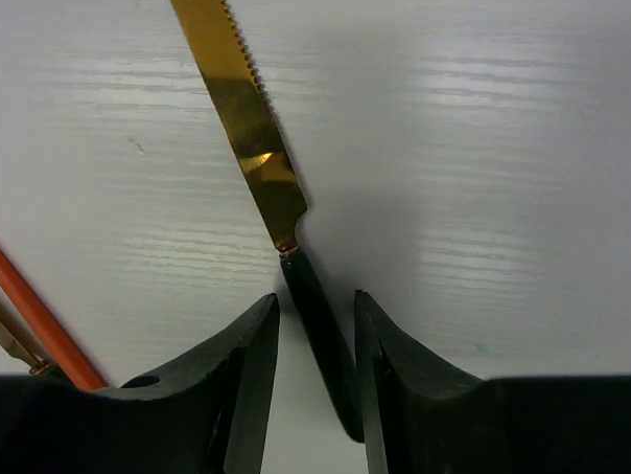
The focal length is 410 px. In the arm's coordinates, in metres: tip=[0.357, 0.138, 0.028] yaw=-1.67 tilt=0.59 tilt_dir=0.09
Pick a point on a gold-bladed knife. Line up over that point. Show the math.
Gold-bladed knife: at (221, 57)
Spot straight below the gripper: (315, 302)
Error right in the picture ≈ -0.026 m
Error up in the picture ≈ 0.082 m
Picture right, in the arm's axes = (cos(yaw), sin(yaw)) = (cos(-1.67), sin(-1.67)) = (-0.099, -0.995)
Picture up, in the arm's axes = (-sin(yaw), cos(yaw)) = (0.995, -0.099)
Move = error right × picture right + error up × picture up = -0.026 × (-0.099, -0.995) + 0.082 × (0.995, -0.099) = (0.084, 0.018) m
Target = tip + move = (0.357, 0.138) + (0.084, 0.018) = (0.441, 0.156) m
Distance to move = √(0.084² + 0.018²) = 0.086 m
Already lined up (within 0.02 m)? 0.086 ≥ 0.02, so no
